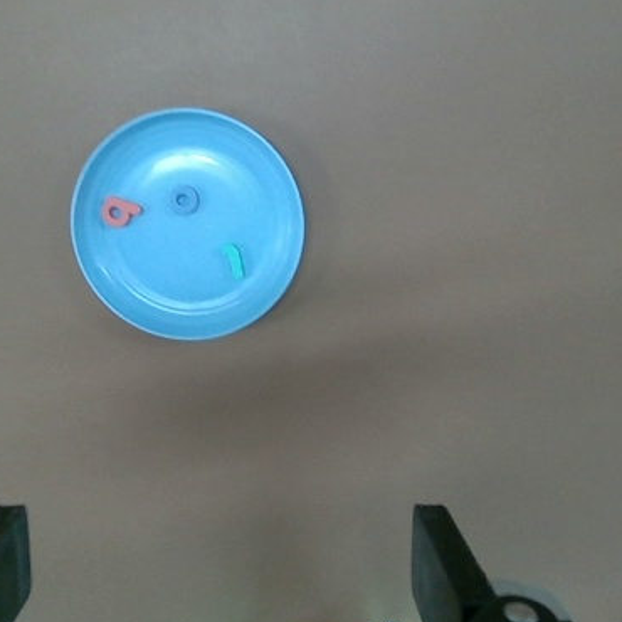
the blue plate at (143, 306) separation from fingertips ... 425 mm
